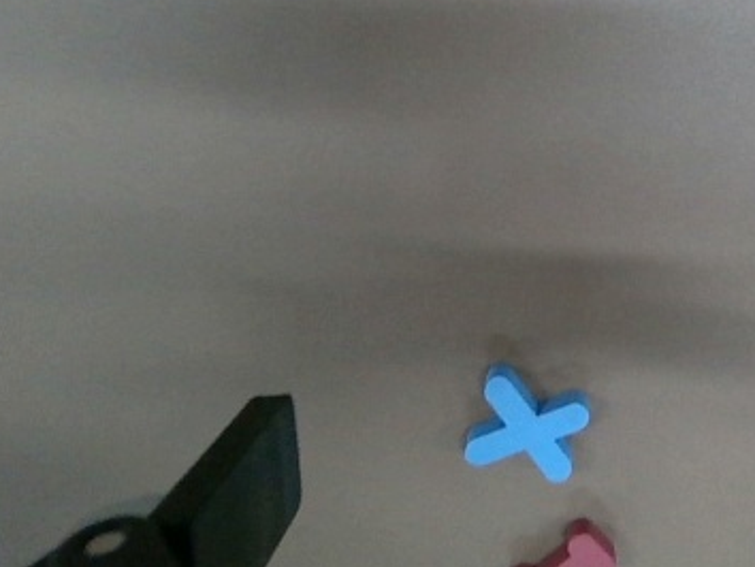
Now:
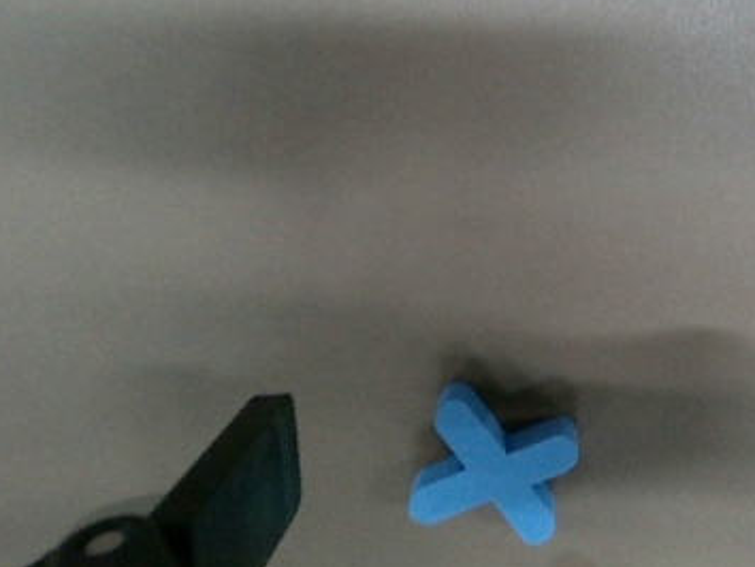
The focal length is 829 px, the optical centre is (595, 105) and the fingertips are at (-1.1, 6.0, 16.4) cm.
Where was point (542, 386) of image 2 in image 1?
[563, 366]
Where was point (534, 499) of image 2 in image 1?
[556, 450]
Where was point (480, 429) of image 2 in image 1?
[517, 397]
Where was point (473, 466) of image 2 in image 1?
[512, 424]
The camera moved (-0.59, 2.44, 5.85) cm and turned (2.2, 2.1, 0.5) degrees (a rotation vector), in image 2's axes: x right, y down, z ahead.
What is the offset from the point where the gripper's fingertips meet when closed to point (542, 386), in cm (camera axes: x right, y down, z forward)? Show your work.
Match in image 1: (563, 366)
Lens distortion: small
With the camera's turn undone = (563, 366) rotated by (-2.2, -2.1, -0.5) degrees = (534, 402)
Disparity in y = 402 - 386 = 16 px
Pixels from centre = 402 - 105 = 297 px
Depth = (focal length × move down - pixels from centre × move ahead) / disparity = (829 × 2.44 - 297 × 5.85) / 16 = (2022.76 - 1737.45) / 16 = 285.31 / 16 = 17.8 cm
Right of the camera = (x - centre x) × depth / focal length = (542 - 595) × 17.8 / 829 = -1.1 cm
Down from the camera = (y - centre y) × depth / focal length = (386 - 105) × 17.8 / 829 = 6.0 cm
From the fingertips = (right, down, depth) - fingertips = (-1.1, 6.0, 17.8) - (-1.1, 6.0, 16.4) = (0.0, 0.0, 1.4) cm
Is that point where the fingertips would close? maybe
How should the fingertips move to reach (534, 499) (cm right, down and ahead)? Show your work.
Match in image 1: (556, 450)
Lens distortion: small, but the point shifts too little to triangulate reliably
Depth ≈ 17.2 cm
Right of the camera = (x - centre x) × depth / focal length = (534 - 595) × 17.2 / 829 = -1.3 cm
Down from the camera = (y - centre y) × depth / focal length = (499 - 105) × 17.2 / 829 = 8.2 cm
From the fingertips = (right, down, depth) - fingertips = (-1.3, 8.2, 17.2) - (-1.1, 6.0, 16.4) = (-0.2, 2.2, 0.8) cm
Is that point where the fingertips would close? no
